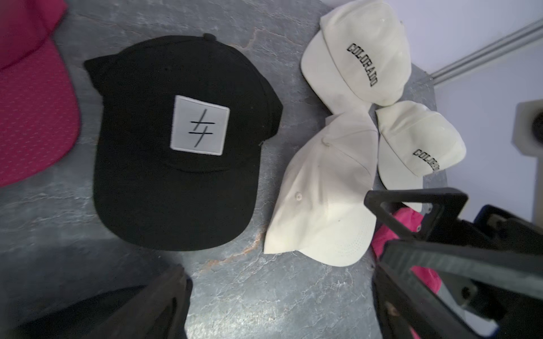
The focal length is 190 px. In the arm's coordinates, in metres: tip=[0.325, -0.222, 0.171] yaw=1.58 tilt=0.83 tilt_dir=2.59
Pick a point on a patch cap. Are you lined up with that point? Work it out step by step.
Patch cap: at (176, 176)
Where the gripper would land if lowered straight down: (211, 239)
Offset right in the image ≈ -0.041 m
Offset up in the image ≈ 0.064 m
Image right, in the arm's axes = (cos(yaw), sin(yaw)) = (cos(1.58), sin(1.58)) = (-0.009, 1.000)
Image up, in the arm's axes = (-sin(yaw), cos(yaw)) = (-1.000, -0.009)
Move = offset right · image right + offset up · image up = -0.041 · (-0.009, 1.000) + 0.064 · (-1.000, -0.009) = (-0.064, -0.042) m
Target = tip + move = (0.325, -0.222) + (-0.064, -0.042) = (0.261, -0.264) m
Distance to move = √((-0.064)² + (-0.042)²) = 0.077 m
Lined up (within 0.02 m)? 0.077 ≥ 0.02, so no
